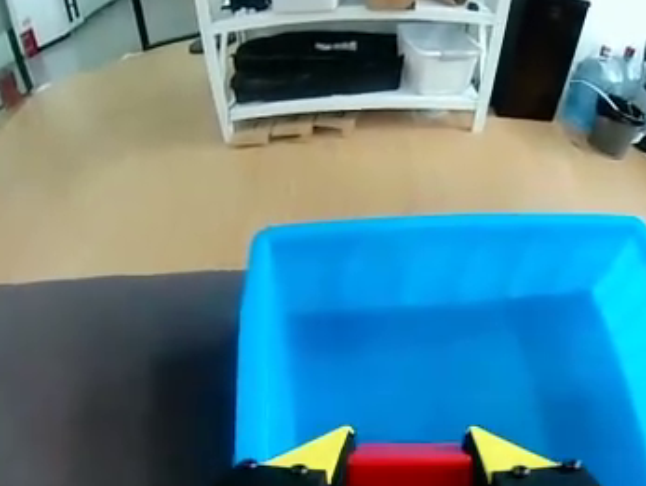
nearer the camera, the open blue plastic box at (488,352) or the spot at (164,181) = The open blue plastic box at (488,352).
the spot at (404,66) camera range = 1.5 m.
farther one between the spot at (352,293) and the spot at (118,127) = The spot at (118,127).
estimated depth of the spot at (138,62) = 2.6 m.
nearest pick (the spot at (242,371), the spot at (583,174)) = The spot at (242,371).
